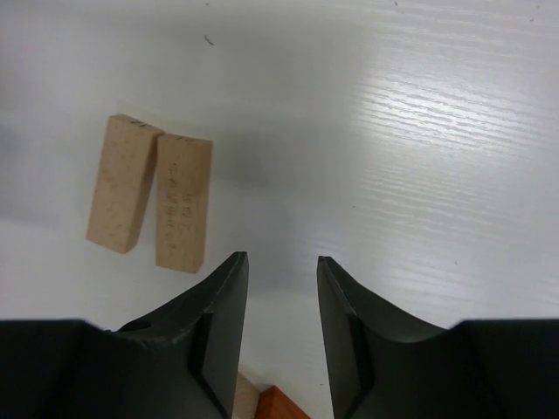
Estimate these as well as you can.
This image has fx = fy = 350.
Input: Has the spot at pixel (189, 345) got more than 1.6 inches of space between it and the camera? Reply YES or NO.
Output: YES
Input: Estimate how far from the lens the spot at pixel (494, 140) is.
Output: Around 16.5 centimeters
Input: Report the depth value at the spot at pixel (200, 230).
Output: Around 19.2 centimeters
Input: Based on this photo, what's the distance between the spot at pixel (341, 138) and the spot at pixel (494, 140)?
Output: Around 7.4 centimeters
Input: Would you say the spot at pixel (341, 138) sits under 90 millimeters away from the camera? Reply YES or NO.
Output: NO
